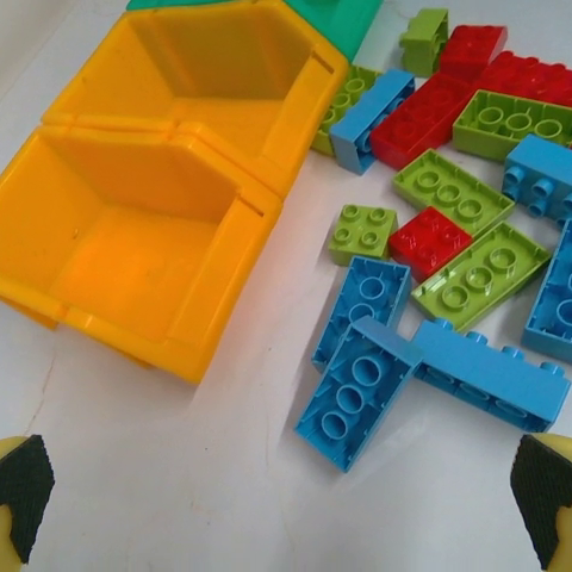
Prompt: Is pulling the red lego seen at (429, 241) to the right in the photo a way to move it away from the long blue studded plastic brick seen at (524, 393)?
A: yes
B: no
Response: B

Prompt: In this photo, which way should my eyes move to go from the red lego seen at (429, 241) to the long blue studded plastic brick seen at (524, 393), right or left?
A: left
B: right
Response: B

